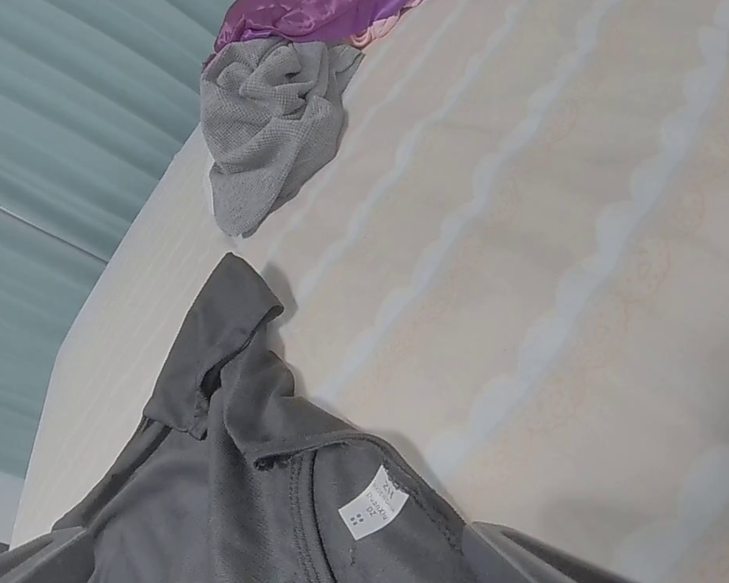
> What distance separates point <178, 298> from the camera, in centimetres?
Approximately 46.4 centimetres
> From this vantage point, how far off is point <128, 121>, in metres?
Approximately 1.300 metres
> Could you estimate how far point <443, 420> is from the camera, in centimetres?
Approximately 16.7 centimetres
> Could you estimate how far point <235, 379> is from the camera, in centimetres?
Approximately 23.4 centimetres
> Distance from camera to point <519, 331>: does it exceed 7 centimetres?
Yes
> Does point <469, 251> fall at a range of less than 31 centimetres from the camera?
Yes
